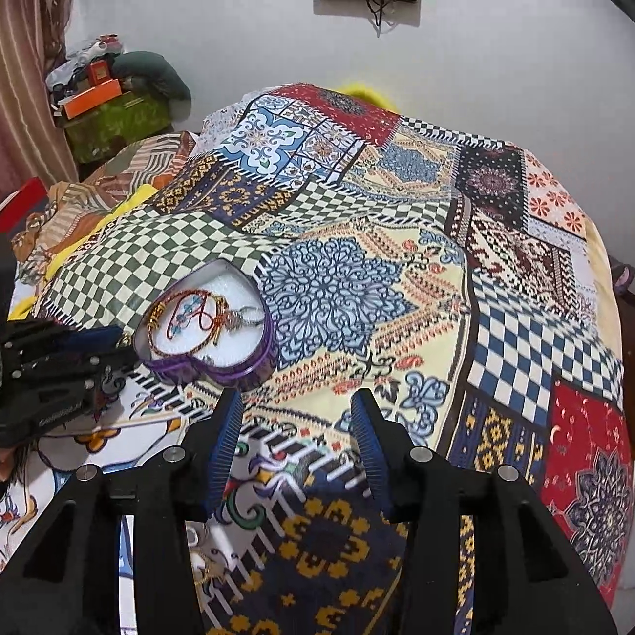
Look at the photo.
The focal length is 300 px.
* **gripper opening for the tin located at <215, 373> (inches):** 3.5
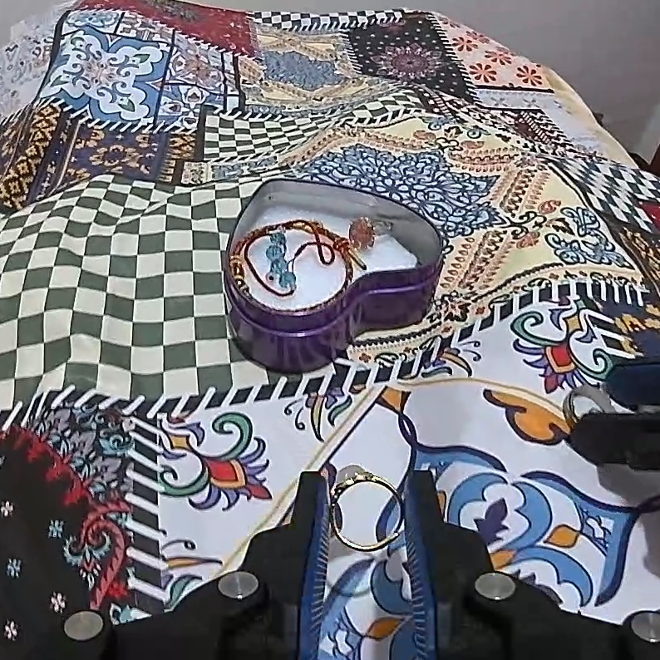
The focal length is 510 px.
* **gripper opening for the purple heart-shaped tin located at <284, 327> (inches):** 3.7
